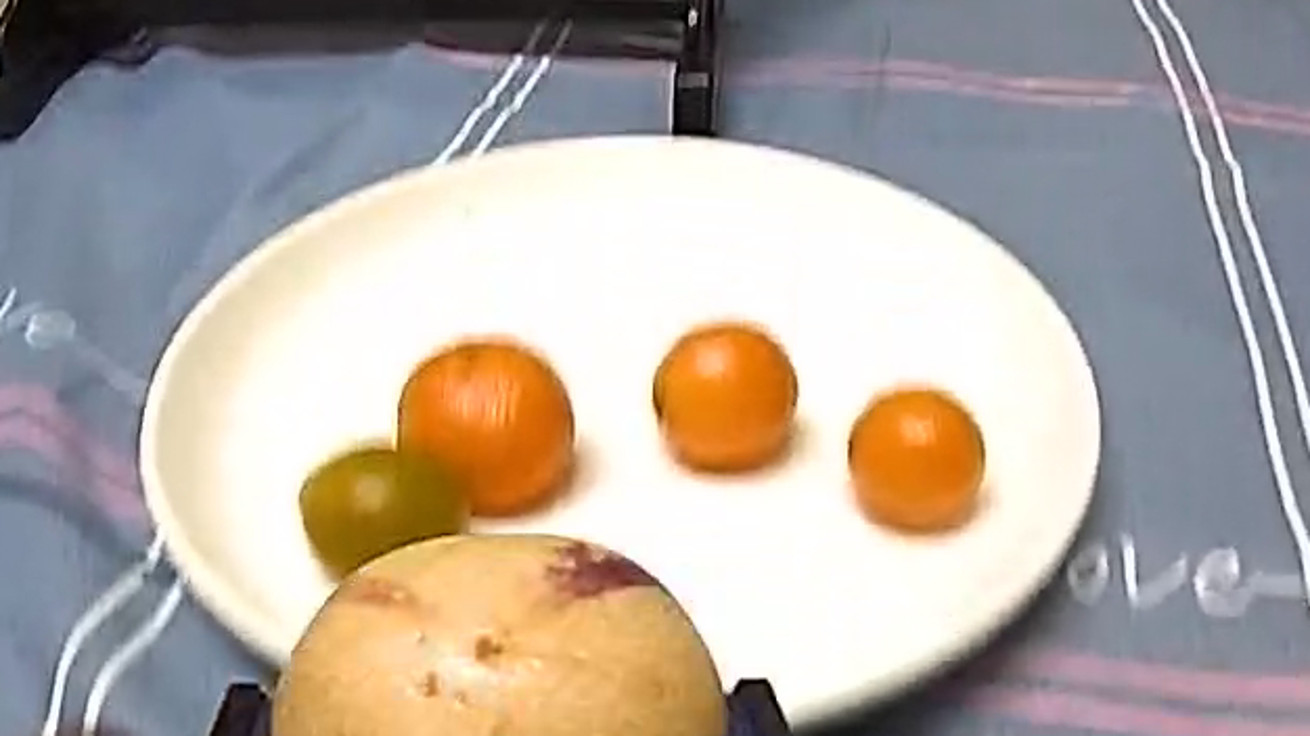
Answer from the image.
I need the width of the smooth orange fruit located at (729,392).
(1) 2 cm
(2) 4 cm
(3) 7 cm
2
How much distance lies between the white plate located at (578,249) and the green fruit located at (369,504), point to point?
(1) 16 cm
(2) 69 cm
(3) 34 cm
1
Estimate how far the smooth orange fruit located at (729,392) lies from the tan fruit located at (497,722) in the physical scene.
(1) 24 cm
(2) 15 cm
1
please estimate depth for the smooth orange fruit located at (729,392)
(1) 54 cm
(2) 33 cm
2
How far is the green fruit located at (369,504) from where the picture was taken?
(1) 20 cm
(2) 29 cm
2
